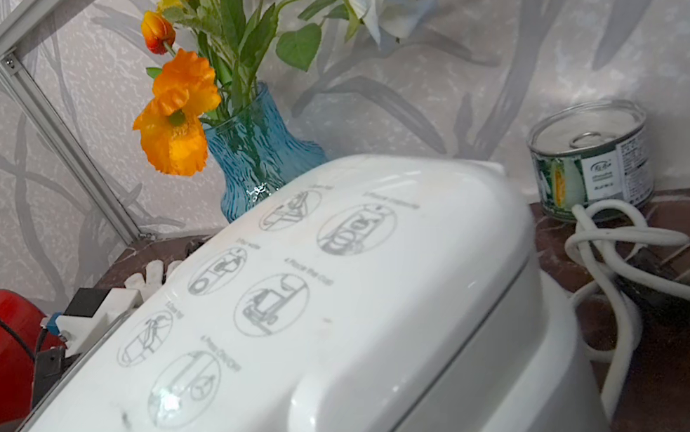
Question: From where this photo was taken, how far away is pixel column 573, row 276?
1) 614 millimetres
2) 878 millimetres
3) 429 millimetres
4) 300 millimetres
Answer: 3

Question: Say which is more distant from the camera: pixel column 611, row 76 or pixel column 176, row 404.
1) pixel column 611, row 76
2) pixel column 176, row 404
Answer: 1

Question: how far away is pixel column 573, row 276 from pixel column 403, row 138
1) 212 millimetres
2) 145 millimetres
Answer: 1

